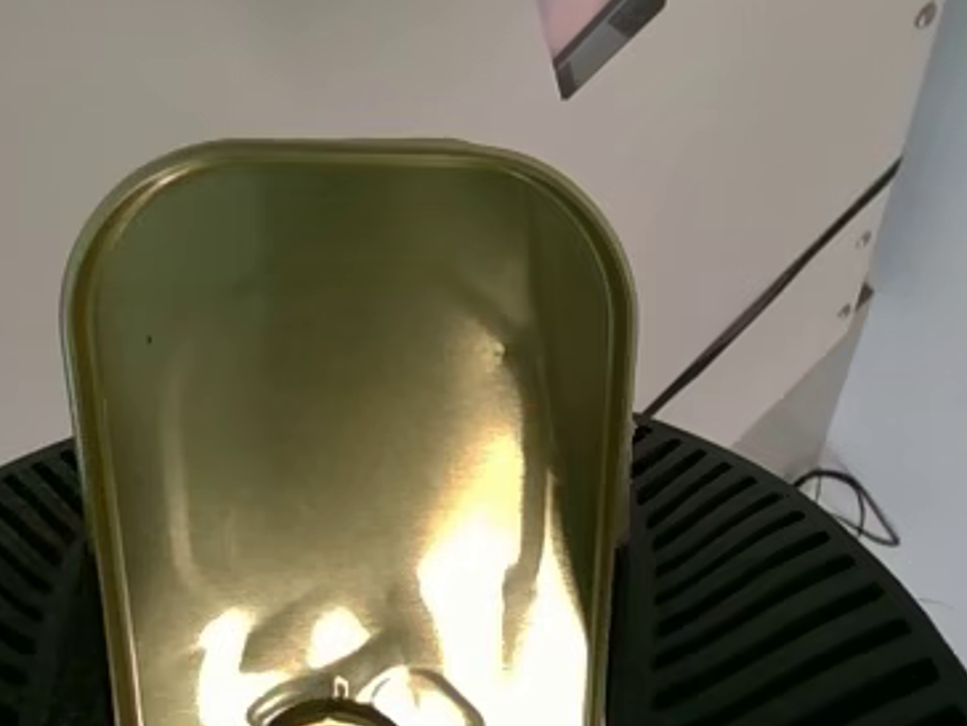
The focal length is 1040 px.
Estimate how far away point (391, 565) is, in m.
0.108
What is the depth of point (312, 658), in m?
0.111
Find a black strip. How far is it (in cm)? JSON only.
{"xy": [777, 288], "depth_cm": 71.9}
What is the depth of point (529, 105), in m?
0.357
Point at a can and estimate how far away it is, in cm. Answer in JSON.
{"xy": [351, 355], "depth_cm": 10.2}
